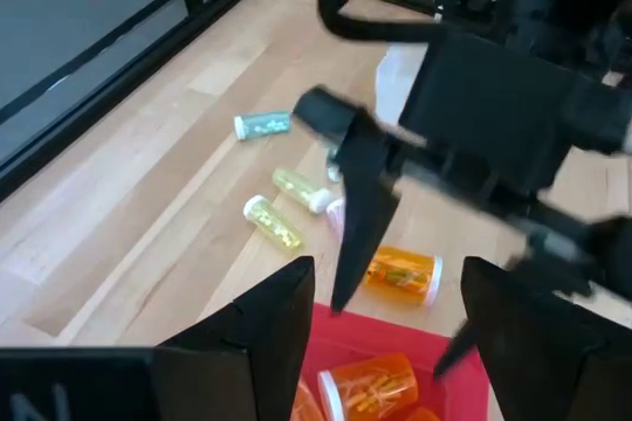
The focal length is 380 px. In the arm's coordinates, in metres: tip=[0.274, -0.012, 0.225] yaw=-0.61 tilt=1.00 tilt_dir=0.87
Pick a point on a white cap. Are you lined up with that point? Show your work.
White cap: at (434, 281)
Going straight down, the gripper lands at: (329, 406)
Error right in the picture ≈ 0.087 m
Error up in the picture ≈ 0.100 m
Picture right, in the arm's axes = (cos(yaw), sin(yaw)) = (cos(-0.61), sin(-0.61)) = (0.820, -0.573)
Picture up, in the arm's axes = (-sin(yaw), cos(yaw)) = (0.573, 0.820)
Move = error right * picture right + error up * picture up = 0.087 * (0.820, -0.573) + 0.100 * (0.573, 0.820) = (0.129, 0.032) m
Target = tip + move = (0.274, -0.012) + (0.129, 0.032) = (0.403, 0.020) m
Distance to move = sqrt(0.129^2 + 0.032^2) = 0.133 m
Lined up (within 0.02 m)? 0.133 >= 0.02, so no
